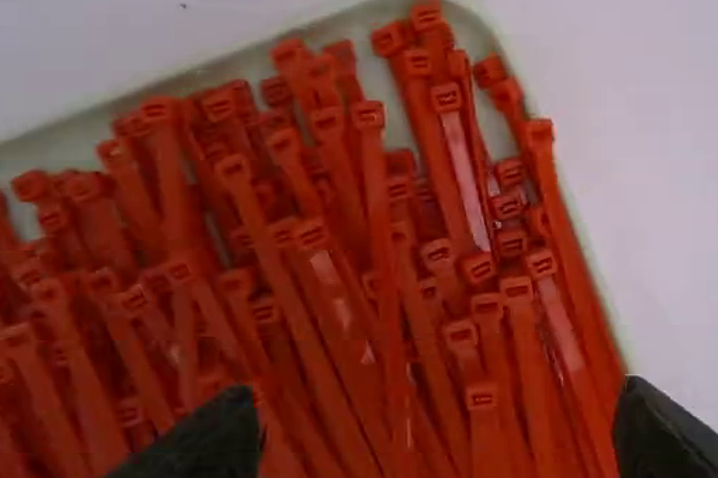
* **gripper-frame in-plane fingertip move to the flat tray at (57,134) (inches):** left: 4.5 and up: 0.8
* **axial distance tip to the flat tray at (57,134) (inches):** 3.4
